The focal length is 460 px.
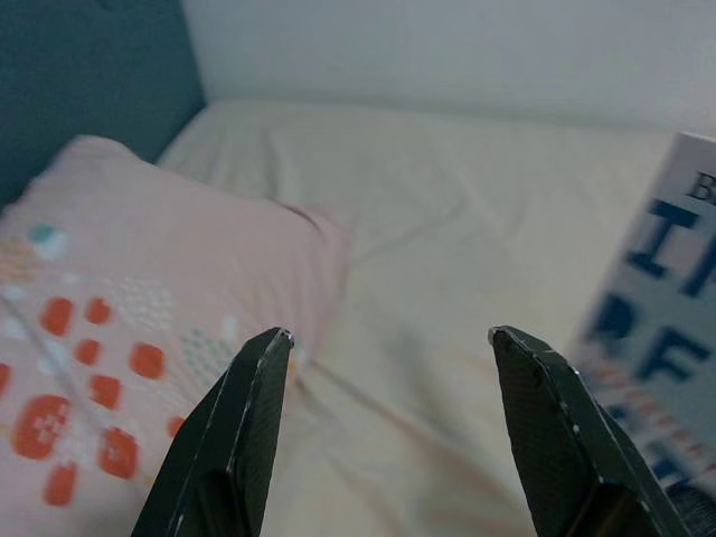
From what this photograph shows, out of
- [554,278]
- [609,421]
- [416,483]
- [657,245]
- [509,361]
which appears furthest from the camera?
[554,278]

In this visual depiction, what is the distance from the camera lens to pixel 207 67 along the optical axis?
0.901 m

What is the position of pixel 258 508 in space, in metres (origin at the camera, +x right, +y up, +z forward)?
(-0.018, -0.042, 0.082)

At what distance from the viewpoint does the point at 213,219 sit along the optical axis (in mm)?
528

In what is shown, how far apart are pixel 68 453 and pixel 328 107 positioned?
29.19 inches

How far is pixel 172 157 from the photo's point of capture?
2.640 feet

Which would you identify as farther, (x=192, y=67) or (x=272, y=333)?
(x=192, y=67)

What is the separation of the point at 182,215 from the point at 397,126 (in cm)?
48.5

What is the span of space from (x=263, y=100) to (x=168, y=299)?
0.617m

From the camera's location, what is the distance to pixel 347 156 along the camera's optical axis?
2.640ft

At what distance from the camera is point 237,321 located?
0.458 meters

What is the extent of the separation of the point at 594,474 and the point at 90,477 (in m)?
0.370

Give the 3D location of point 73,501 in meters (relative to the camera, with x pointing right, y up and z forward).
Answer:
(-0.201, -0.160, 0.321)

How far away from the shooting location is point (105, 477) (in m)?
0.336

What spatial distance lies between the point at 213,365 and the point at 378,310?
227mm

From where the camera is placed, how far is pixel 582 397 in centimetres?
8.0

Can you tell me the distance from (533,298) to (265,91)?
0.661 metres

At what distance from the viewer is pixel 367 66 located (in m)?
0.867

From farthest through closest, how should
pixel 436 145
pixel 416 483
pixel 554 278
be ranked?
pixel 436 145 > pixel 554 278 > pixel 416 483

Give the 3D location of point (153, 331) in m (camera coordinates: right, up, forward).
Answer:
(-0.184, -0.053, 0.408)

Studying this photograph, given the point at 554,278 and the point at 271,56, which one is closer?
the point at 554,278

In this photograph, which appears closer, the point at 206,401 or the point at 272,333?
the point at 206,401

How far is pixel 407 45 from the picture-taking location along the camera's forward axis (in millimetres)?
836
